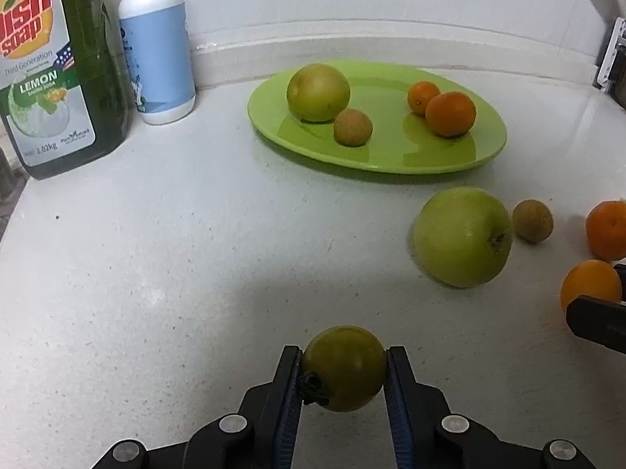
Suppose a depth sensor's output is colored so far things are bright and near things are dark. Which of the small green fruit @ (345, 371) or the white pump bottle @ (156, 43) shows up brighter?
The white pump bottle.
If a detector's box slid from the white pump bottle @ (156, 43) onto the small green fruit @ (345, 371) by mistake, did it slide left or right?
Right.
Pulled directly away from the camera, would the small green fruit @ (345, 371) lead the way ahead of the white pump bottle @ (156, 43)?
No.
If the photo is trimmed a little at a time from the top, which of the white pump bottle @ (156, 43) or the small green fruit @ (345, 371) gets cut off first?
The white pump bottle.
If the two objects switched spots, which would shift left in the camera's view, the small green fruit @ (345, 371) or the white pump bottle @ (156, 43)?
The small green fruit.
